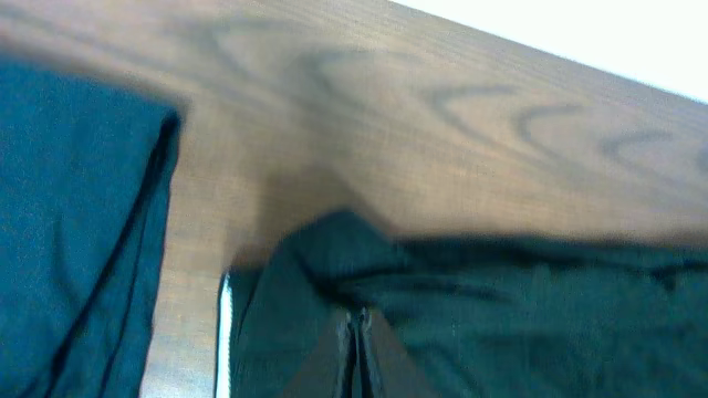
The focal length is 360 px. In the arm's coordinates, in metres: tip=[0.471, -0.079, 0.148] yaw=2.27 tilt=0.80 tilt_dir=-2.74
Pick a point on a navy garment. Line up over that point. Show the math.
Navy garment: at (90, 136)
Going straight down, the gripper lands at: (288, 316)
Offset right in the image ≈ -0.122 m
Offset up in the image ≈ 0.097 m
Image right, in the arm's axes = (cos(yaw), sin(yaw)) = (cos(2.27), sin(2.27)) = (-0.644, 0.765)
Image up, in the arm's axes = (-sin(yaw), cos(yaw)) = (-0.765, -0.644)
Move = offset right × image right + offset up × image up = -0.122 × (-0.644, 0.765) + 0.097 × (-0.765, -0.644) = (0.004, -0.156) m
New position = tip + move = (0.471, -0.079) + (0.004, -0.156) = (0.475, -0.235) m
Length of the move = √(0.004² + (-0.156)²) = 0.156 m
Lined up before moving (within 0.02 m)? 0.156 ≥ 0.02, so no
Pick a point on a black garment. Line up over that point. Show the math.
Black garment: at (529, 316)
Going straight down, the gripper lands at: (288, 316)
Offset right in the image ≈ 0.192 m
Offset up in the image ≈ 0.000 m
Image right, in the arm's axes = (cos(yaw), sin(yaw)) = (cos(2.27), sin(2.27)) = (-0.644, 0.765)
Image up, in the arm's axes = (-sin(yaw), cos(yaw)) = (-0.765, -0.644)
Move = offset right × image right + offset up × image up = 0.192 × (-0.644, 0.765) + 0.000 × (-0.765, -0.644) = (-0.124, 0.147) m
New position = tip + move = (0.471, -0.079) + (-0.124, 0.147) = (0.347, 0.068) m
Length of the move = √((-0.124)² + 0.147²) = 0.192 m
Lined up before moving (within 0.02 m)? 0.192 ≥ 0.02, so no
